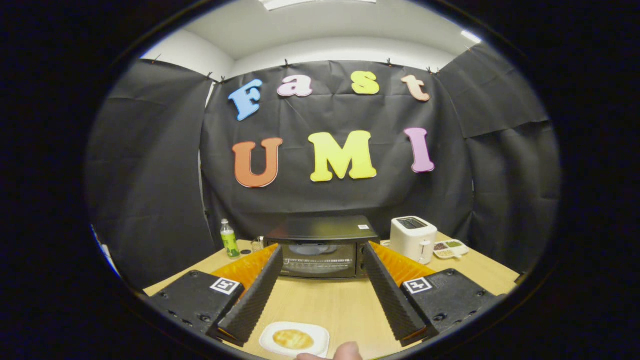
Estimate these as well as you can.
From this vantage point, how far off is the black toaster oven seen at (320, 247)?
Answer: The depth is 40.0cm.
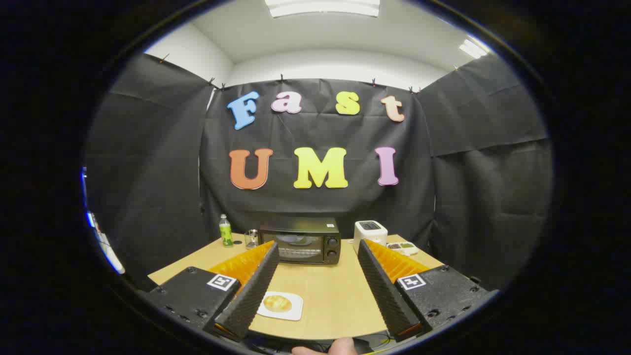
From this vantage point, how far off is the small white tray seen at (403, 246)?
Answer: The depth is 70.0cm.
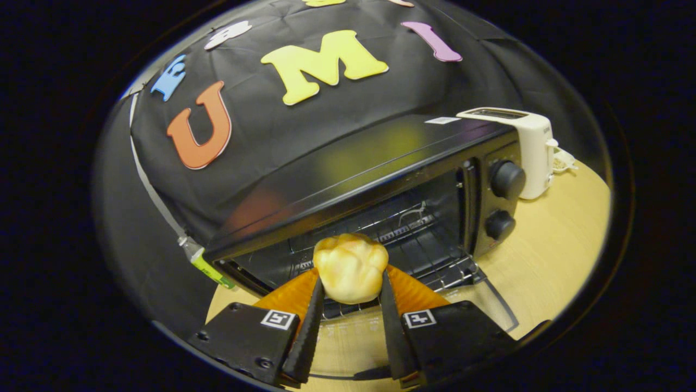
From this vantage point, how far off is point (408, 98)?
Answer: The depth is 42.3cm.
